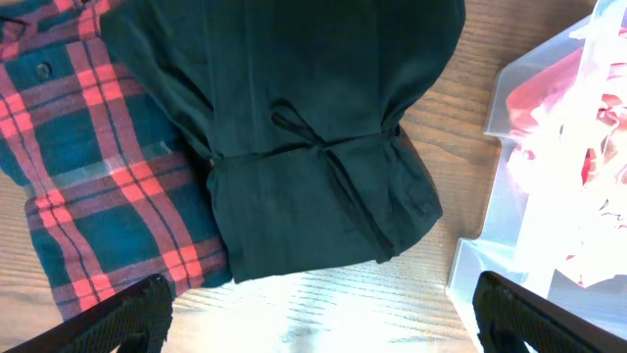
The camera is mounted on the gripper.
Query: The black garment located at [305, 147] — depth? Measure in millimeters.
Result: around 258 millimeters
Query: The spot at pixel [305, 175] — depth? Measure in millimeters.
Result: around 261 millimeters
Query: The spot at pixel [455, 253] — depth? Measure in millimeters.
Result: around 312 millimeters
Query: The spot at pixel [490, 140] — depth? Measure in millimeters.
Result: around 300 millimeters
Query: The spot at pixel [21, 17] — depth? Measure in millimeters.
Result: around 284 millimeters
